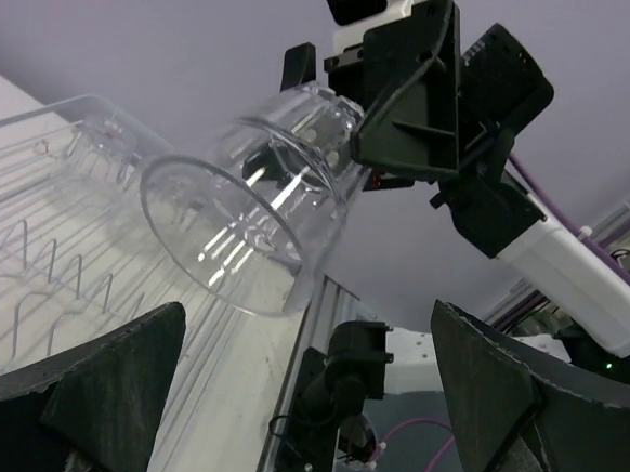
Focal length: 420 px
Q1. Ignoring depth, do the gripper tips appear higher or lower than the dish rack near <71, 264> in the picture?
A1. lower

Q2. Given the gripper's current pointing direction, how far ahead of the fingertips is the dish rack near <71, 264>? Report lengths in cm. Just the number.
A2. 24.3

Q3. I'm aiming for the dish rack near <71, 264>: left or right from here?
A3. left

